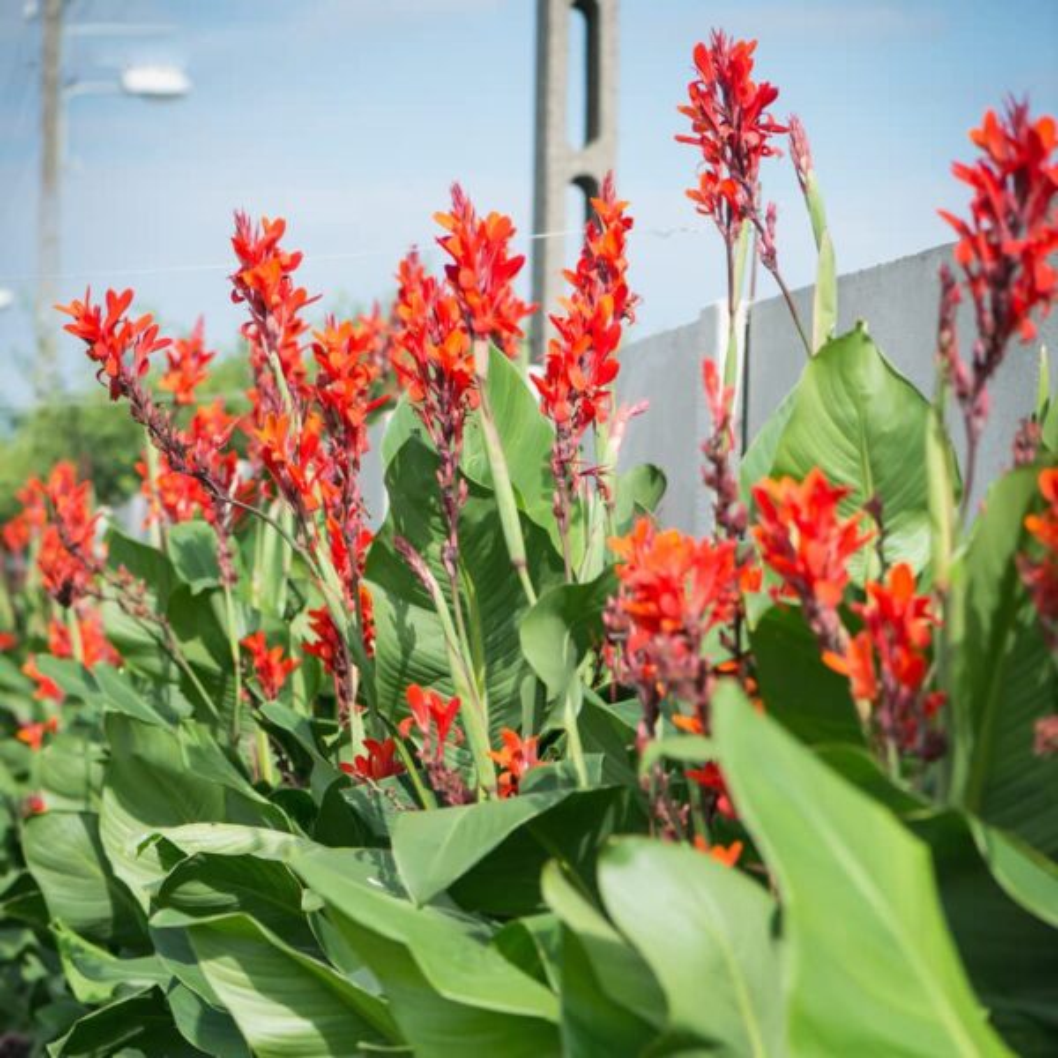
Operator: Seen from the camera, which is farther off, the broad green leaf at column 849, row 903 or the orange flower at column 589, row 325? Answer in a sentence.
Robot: It's the orange flower.
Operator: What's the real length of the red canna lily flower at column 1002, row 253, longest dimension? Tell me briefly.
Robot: close to 0.28 meters
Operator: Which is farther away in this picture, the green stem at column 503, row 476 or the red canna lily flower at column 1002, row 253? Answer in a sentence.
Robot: I think the green stem.
